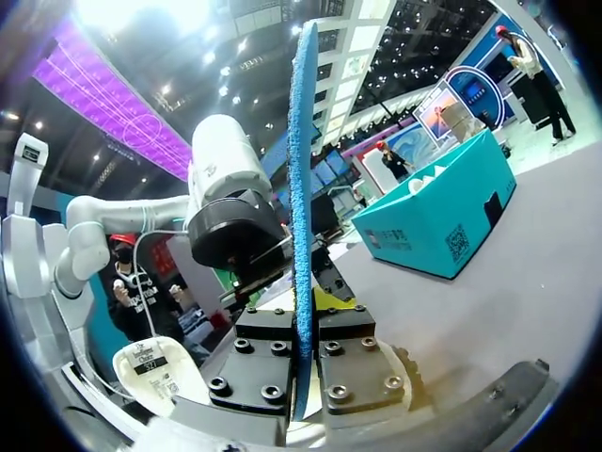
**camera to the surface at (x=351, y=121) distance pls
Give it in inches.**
~318.4 inches

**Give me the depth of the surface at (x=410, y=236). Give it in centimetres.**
~29.1 centimetres

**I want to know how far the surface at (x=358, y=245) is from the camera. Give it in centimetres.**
~89.5 centimetres

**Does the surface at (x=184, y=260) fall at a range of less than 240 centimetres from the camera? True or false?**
False

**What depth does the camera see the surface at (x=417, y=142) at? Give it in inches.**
~267.1 inches

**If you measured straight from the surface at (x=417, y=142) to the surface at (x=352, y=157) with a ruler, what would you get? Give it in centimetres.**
~287.5 centimetres

